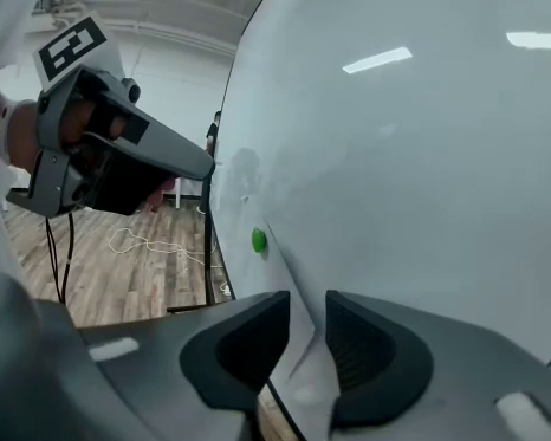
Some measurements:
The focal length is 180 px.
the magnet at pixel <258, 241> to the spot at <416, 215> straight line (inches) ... 6.7
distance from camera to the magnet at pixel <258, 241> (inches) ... 8.3
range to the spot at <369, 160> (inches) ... 3.2
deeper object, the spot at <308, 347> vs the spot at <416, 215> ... spot at <308, 347>
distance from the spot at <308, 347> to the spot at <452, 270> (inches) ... 5.1
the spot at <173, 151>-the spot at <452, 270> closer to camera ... spot at <452, 270>
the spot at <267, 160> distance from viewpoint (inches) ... 8.2
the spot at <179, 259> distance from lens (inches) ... 78.9
